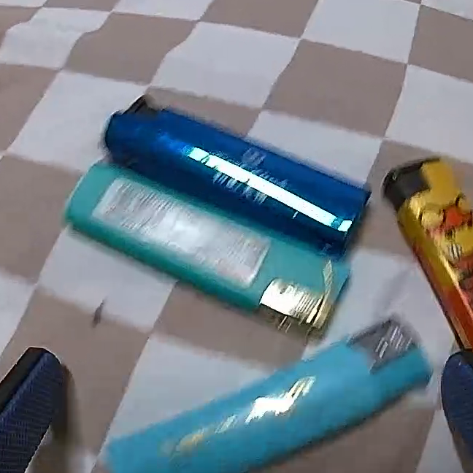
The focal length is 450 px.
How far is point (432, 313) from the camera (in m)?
0.113
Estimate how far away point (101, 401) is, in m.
0.108
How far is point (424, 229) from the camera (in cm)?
11.3
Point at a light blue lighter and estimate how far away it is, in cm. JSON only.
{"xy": [309, 401], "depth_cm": 9.9}
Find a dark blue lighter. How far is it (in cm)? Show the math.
Pixel: (195, 158)
Edge pixels: (219, 208), (247, 140)
Apparent span = √((247 − 219)² + (208 − 140)²) = 74 px
Real span ≈ 2.1 cm
Depth = focal length × real span / apparent span = 450 × 2.1 / 74 = 12.8 cm
